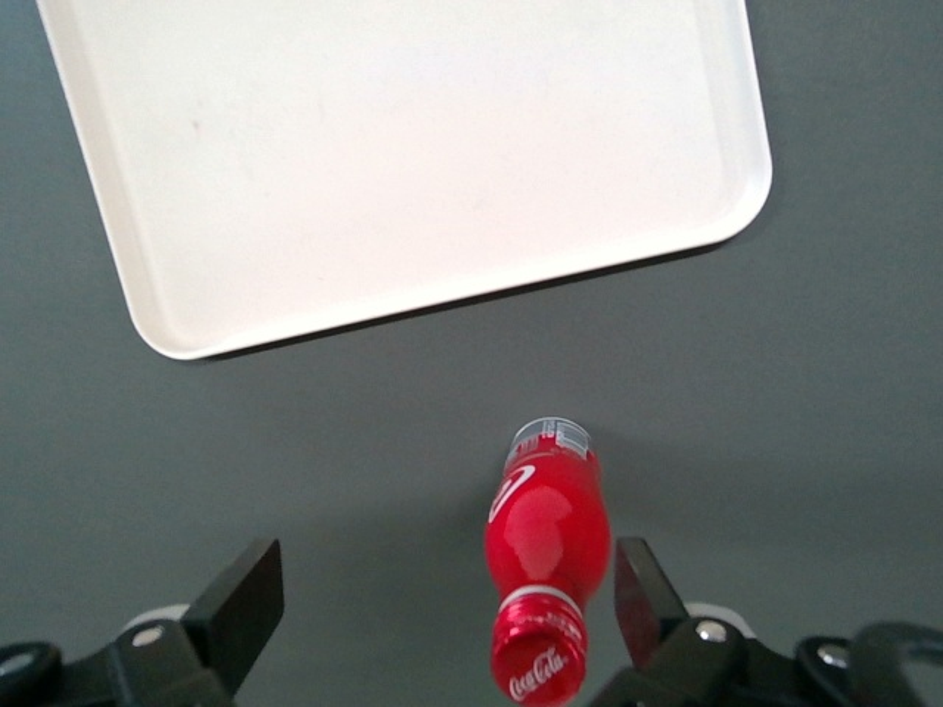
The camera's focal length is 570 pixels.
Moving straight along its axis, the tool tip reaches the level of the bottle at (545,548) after 1.7 inches.
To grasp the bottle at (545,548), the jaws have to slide right.
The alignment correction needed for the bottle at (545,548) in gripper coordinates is 1.3 inches to the right and 0.8 inches down.
